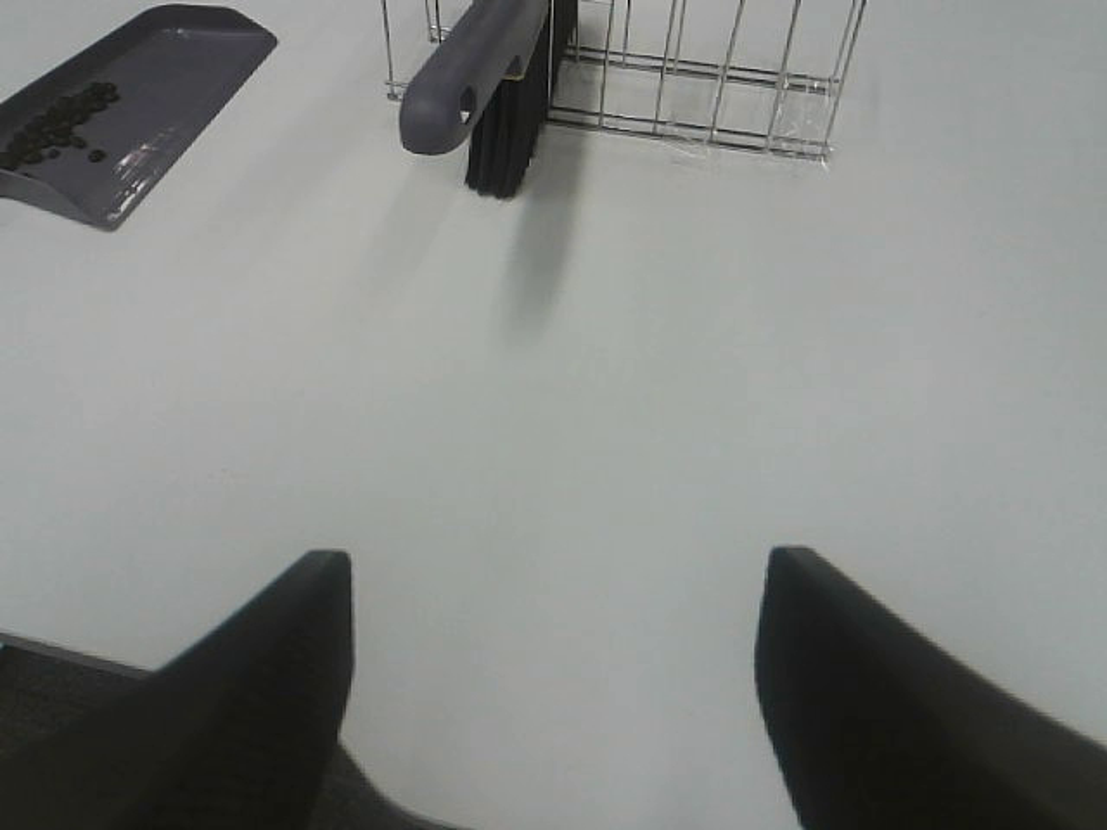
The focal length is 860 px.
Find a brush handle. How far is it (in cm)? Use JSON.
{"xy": [486, 51], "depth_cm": 39.9}
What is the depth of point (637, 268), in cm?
49.4
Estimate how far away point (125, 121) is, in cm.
57.0
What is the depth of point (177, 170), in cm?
54.1
